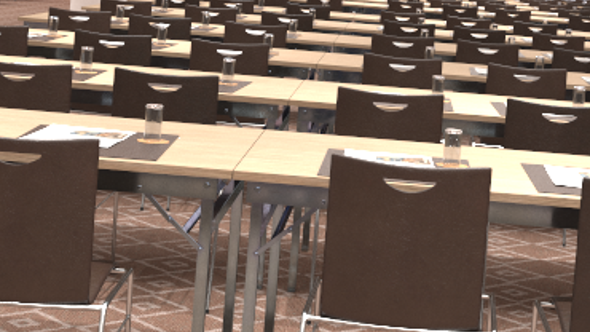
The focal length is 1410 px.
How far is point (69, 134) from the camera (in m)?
4.47
